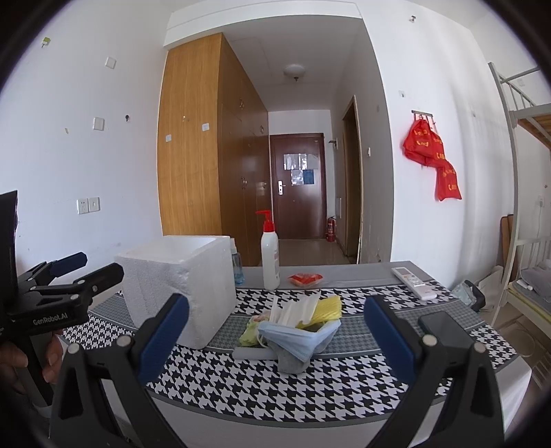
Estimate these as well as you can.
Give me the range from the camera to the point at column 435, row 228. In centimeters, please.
about 127 centimeters
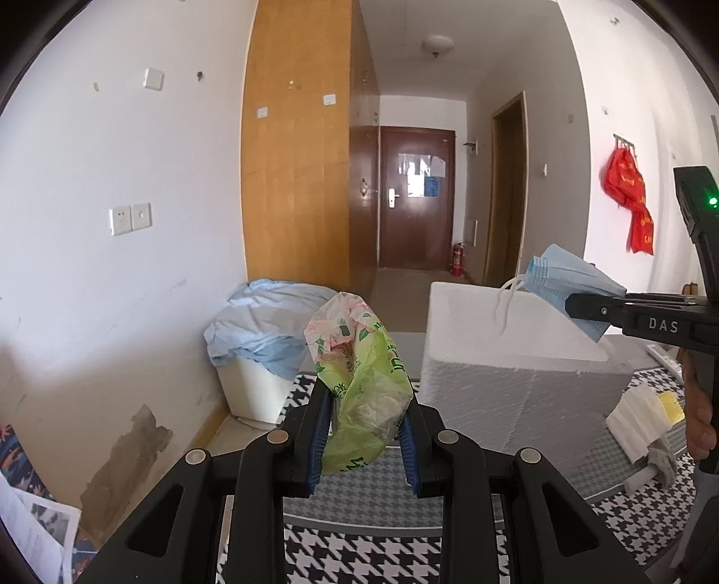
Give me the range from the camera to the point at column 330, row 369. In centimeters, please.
about 11 centimeters
